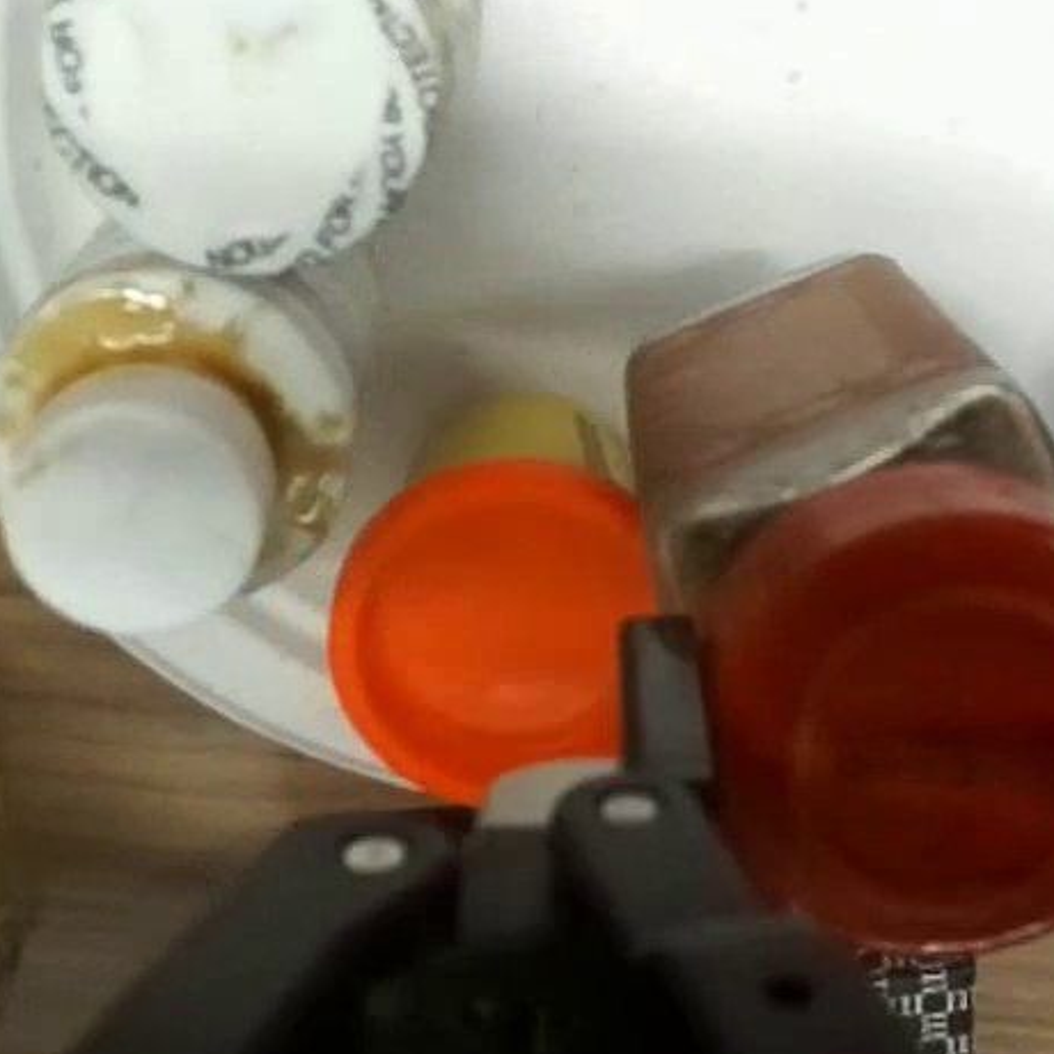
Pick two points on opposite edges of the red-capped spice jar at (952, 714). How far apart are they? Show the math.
Actual span ~ 4.4 cm
Edge pixels: (928, 464), (975, 948)
Span in the image = sqrt((975 - 928)**2 + (948 - 464)**2) = 486 px
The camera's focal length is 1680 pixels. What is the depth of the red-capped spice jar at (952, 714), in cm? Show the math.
Distance = focal length * actual span / span in the image = 1680 * 4.4 / 486 = 15.2 cm
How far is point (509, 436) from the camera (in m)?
0.240
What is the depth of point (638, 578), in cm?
22.4
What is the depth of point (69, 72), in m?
0.166
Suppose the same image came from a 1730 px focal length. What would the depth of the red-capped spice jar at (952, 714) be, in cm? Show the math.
Distance = focal length * actual span / span in the image = 1730 * 4.4 / 486 = 15.7 cm
